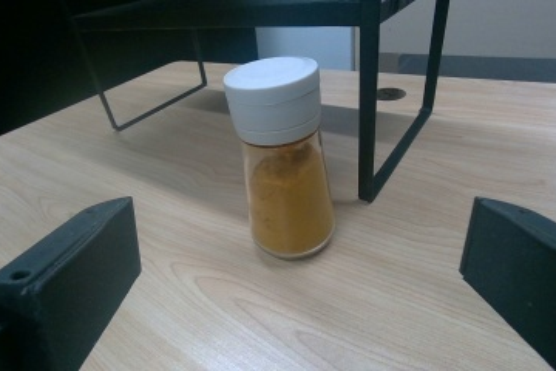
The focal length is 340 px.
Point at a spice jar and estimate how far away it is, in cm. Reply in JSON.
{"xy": [274, 84], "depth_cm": 19.9}
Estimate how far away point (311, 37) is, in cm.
182.2
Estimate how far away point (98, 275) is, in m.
0.07
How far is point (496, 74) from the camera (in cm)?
143.9
